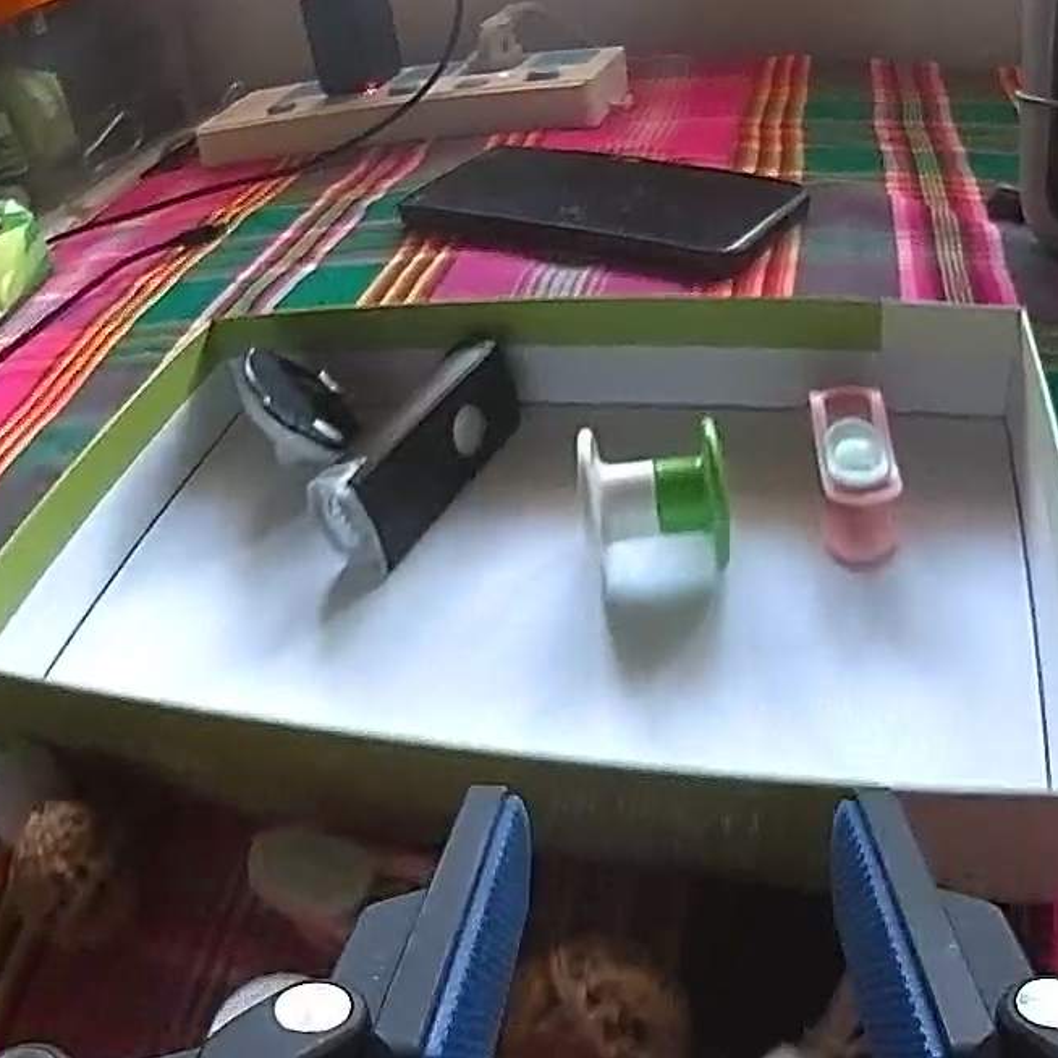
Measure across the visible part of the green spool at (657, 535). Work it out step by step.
Physical size ≈ 3.5 cm
Edge pixels: (649, 457), (666, 613)
Apparent size = √((666 − 649)² + (613 − 457)²) = 157 px
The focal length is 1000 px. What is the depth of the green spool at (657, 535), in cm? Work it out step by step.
Distance = focal length × physical size / apparent size = 1000 × 3.5 / 157 = 22.3 cm
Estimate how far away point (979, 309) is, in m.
0.238
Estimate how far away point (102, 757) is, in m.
0.184
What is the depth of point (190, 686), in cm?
21.5
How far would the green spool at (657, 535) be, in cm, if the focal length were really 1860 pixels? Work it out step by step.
Distance = focal length × physical size / apparent size = 1860 × 3.5 / 157 = 41.5 cm
